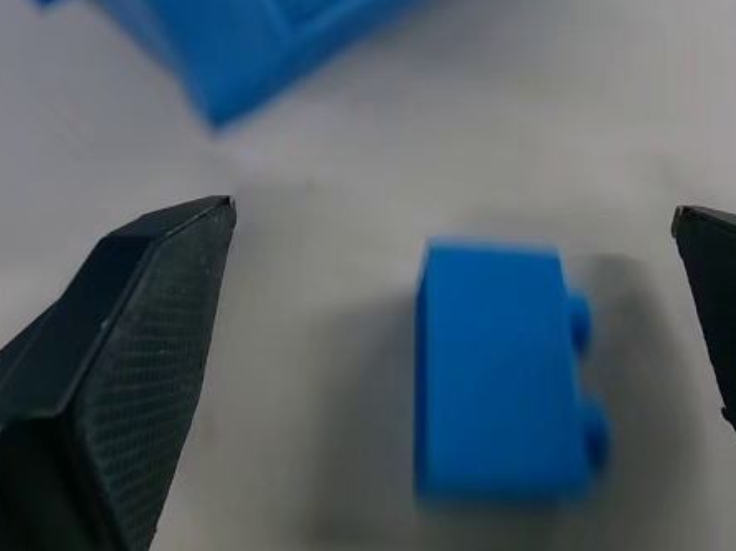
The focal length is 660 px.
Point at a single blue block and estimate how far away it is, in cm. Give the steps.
Position in the image: (498, 373)
Edges: (511, 247), (511, 502)
Apparent size = 502 - 247 = 255 px
True size ≈ 3.3 cm
Depth = focal length * true size / apparent size = 660 * 3.3 / 255 = 8.5 cm
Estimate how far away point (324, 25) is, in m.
0.089
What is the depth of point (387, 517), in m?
0.089
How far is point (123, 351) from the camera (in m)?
0.064
